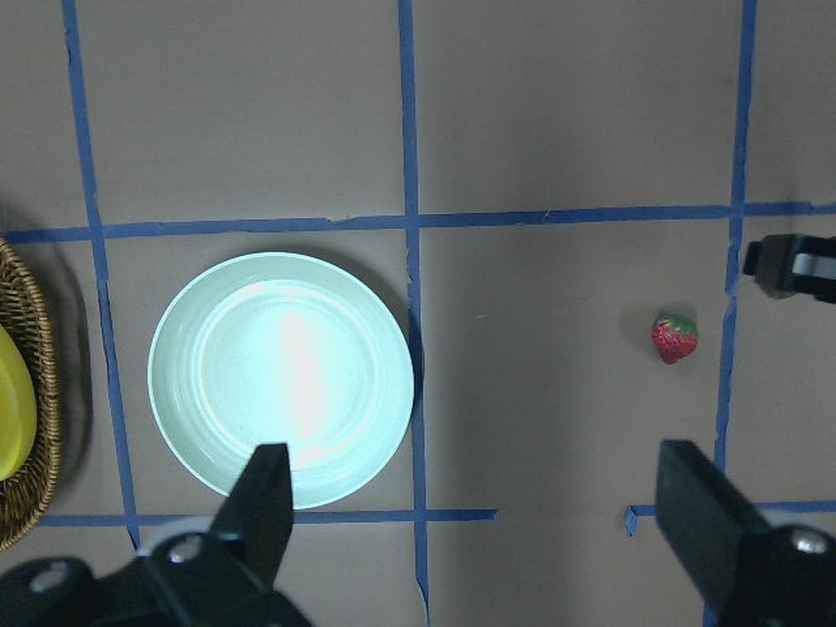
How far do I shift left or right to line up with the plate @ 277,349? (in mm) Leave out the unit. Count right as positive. -133
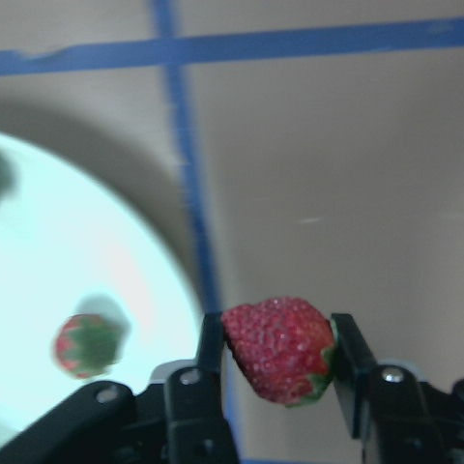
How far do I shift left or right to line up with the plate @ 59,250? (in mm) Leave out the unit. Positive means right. -101
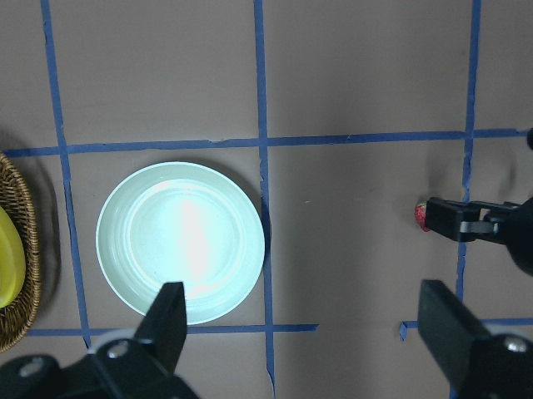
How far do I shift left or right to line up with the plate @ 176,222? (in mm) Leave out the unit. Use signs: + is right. -133
